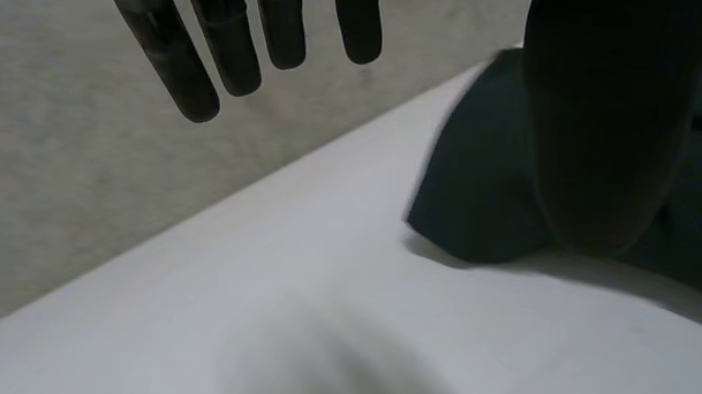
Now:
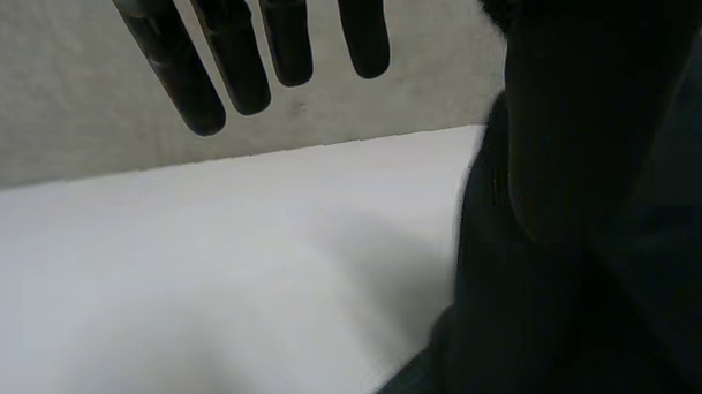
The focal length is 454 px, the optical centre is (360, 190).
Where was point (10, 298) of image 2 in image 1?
[200, 319]
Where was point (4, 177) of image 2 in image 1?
[143, 230]
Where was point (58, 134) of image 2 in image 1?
[171, 176]
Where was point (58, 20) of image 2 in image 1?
[136, 73]
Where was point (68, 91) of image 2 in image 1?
[166, 134]
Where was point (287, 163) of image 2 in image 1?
[378, 130]
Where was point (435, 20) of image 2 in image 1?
out of view
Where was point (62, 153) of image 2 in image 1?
[181, 192]
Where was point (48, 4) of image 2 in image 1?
[124, 61]
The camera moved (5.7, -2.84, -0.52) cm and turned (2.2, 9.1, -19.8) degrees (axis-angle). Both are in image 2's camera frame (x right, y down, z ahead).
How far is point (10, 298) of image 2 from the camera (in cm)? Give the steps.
Match in image 1: (200, 319)
Lens distortion: small
Without the rotation = (200, 319) rotated by (-2.2, -9.1, 19.8) degrees = (71, 268)
Parallax in x = 71 − 10 = 61 px
Pixels from centre = 71 − 360 = -289 px
Depth = (focal length × move right − pixels from centre × move ahead) / parallax = (454 × 5.7 − (-289) × (-0.52)) / 61 = (2587.8 − 150.28) / 61 = 2437.52 / 61 = 40.0 cm
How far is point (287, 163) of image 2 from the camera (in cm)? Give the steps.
Match in image 1: (378, 130)
Lens distortion: small
Without the rotation = (378, 130) rotated by (-2.2, -9.1, 19.8) degrees = (323, 144)
Parallax in x = 323 − 287 = 36 px
Pixels from centre = 323 − 360 = -37 px
Depth = (focal length × move right − pixels from centre × move ahead) / parallax = (454 × 5.7 − (-37) × (-0.52)) / 36 = (2587.8 − 19.24) / 36 = 2568.56 / 36 = 71.3 cm
